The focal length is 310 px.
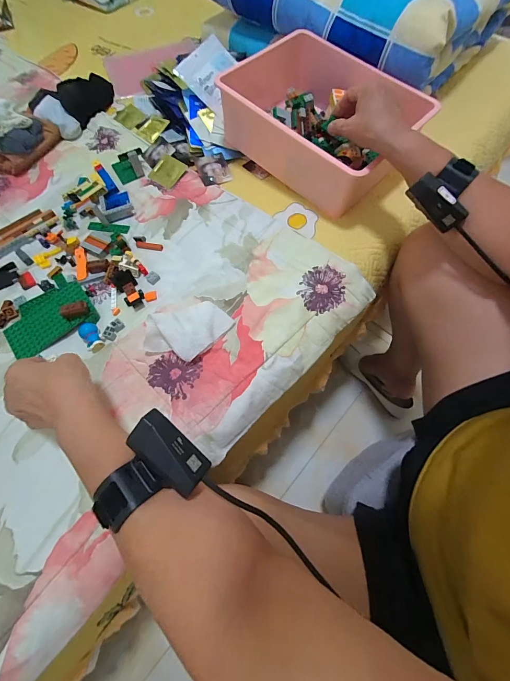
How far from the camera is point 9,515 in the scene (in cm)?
36.3

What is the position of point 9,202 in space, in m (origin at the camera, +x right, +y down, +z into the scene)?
(-0.473, -0.270, 0.559)

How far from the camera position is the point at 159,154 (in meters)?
0.577

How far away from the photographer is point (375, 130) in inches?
14.79

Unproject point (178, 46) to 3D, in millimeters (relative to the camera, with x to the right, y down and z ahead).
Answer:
(-198, -763, 715)

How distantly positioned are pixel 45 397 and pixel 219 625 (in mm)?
238

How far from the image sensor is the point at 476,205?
357 millimetres

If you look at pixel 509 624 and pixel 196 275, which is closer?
pixel 509 624

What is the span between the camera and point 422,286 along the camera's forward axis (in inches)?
17.58

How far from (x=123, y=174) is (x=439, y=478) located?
2.317 feet

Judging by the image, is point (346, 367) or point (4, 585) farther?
point (346, 367)

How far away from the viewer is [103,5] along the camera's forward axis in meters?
0.808

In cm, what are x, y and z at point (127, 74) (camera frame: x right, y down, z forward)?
(-33.2, -69.8, 72.8)

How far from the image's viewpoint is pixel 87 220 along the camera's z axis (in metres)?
0.545

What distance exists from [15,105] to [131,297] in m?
0.663

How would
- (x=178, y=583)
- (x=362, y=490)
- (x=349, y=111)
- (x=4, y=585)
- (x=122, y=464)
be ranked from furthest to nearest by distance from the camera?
1. (x=362, y=490)
2. (x=349, y=111)
3. (x=4, y=585)
4. (x=122, y=464)
5. (x=178, y=583)

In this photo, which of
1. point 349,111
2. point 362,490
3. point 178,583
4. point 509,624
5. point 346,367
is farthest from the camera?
point 346,367

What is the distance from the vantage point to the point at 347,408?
85.1cm

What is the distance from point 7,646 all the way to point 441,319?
612mm

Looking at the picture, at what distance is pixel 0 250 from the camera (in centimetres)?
50.9

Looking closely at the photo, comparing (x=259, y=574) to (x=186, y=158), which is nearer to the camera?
(x=259, y=574)

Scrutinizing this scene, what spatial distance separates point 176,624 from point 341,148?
1.929ft

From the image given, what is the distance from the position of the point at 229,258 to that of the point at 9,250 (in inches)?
15.08
